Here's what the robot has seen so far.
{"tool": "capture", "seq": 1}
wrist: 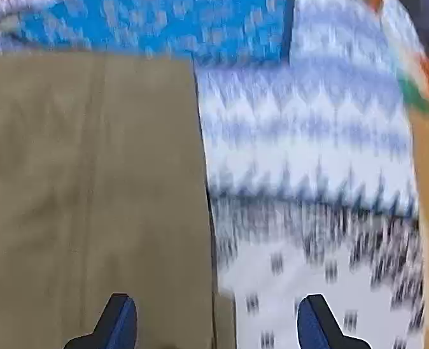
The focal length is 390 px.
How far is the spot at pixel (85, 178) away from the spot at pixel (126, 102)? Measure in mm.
approx. 64mm
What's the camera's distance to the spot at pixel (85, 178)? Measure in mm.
approx. 191mm
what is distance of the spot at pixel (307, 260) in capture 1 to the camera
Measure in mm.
approx. 184mm
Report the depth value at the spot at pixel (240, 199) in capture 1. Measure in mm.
approx. 209mm
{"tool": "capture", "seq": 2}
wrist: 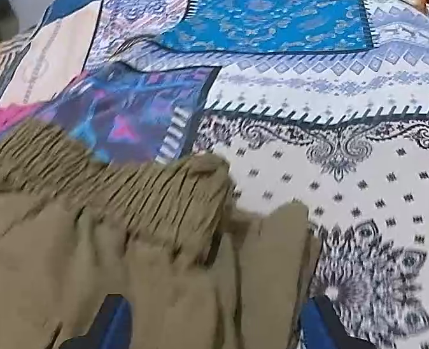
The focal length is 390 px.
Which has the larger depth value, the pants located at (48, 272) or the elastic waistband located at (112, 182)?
the elastic waistband
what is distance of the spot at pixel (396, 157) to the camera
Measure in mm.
approx. 254mm
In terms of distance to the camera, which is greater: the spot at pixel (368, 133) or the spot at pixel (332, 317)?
the spot at pixel (368, 133)
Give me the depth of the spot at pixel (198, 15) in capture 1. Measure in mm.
approx. 320mm
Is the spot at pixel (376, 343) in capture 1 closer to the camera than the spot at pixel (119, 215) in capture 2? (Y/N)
Y
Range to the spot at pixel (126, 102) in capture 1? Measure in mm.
approx. 234mm
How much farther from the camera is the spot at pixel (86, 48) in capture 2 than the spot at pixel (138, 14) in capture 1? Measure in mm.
285mm
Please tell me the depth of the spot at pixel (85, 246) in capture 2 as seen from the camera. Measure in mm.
approx. 192mm
